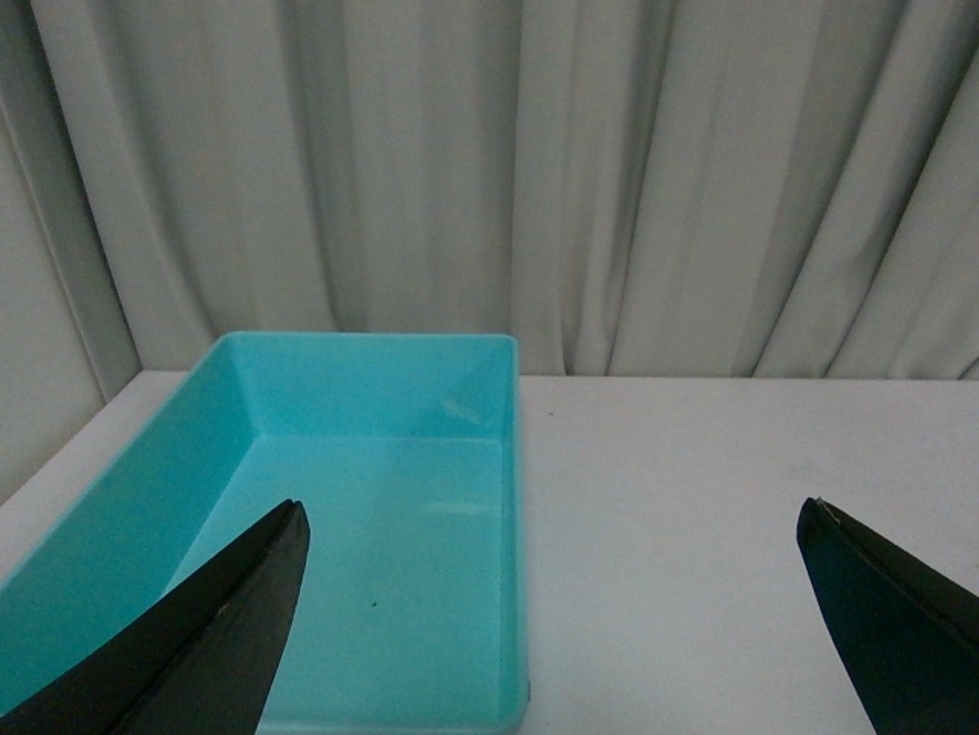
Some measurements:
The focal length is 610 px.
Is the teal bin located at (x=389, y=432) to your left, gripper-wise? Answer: yes
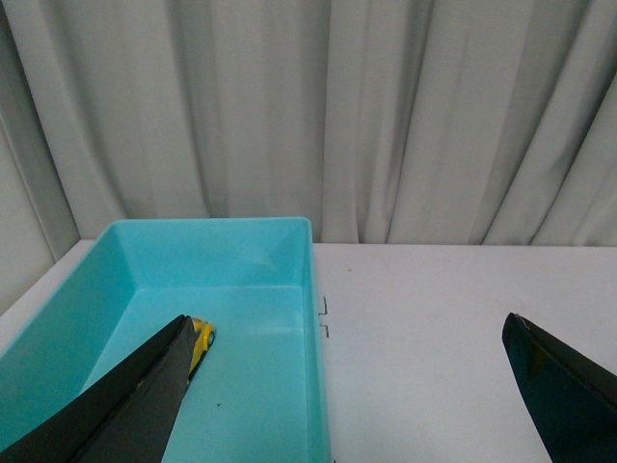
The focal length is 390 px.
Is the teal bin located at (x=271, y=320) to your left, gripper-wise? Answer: yes
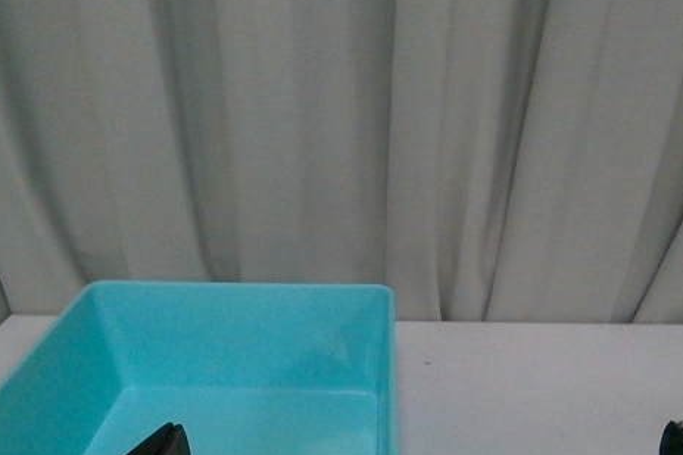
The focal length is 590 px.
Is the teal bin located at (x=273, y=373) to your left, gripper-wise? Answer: yes
